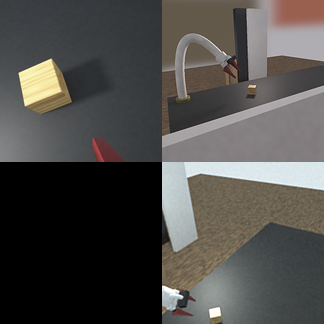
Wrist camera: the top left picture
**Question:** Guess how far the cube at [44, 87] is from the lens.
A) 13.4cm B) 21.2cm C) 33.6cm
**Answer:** B) 21.2cm

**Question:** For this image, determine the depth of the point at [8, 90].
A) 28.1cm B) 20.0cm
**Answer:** A) 28.1cm

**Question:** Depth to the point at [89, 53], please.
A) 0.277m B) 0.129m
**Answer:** A) 0.277m

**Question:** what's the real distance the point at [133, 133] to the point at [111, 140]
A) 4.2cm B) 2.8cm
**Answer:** B) 2.8cm

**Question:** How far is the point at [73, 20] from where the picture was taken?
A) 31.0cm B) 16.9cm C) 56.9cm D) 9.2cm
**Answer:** A) 31.0cm

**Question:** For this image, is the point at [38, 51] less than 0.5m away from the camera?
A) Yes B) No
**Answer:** A) Yes

